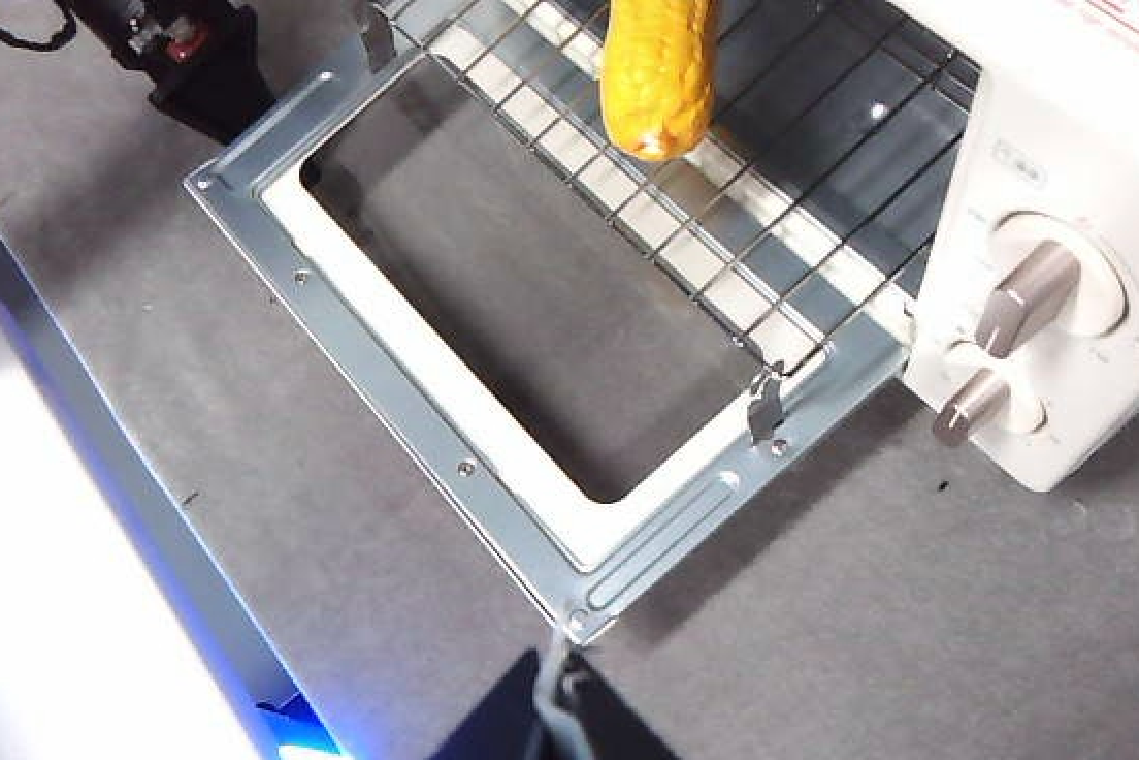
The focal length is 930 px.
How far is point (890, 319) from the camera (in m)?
0.343
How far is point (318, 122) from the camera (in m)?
0.430
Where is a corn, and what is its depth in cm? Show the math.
Location: (657, 71)
Edge pixels: (599, 81), (712, 81)
Apparent size = 712 - 599 = 113 px
Real size ≈ 3.9 cm
Depth = focal length × real size / apparent size = 930 × 3.9 / 113 = 32.1 cm
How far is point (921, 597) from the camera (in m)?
0.358
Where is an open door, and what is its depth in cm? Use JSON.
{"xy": [500, 507], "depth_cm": 36.5}
